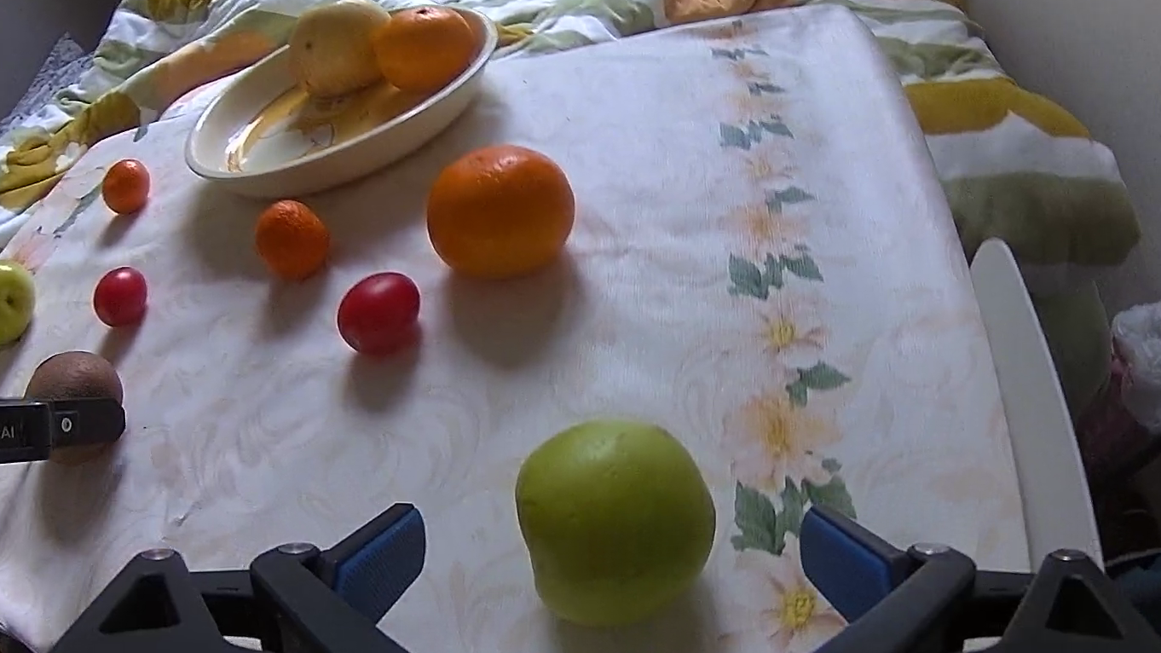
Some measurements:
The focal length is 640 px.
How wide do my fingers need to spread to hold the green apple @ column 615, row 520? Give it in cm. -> Around 4 centimeters across.
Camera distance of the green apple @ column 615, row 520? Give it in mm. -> It's roughly 135 millimeters from the lens.
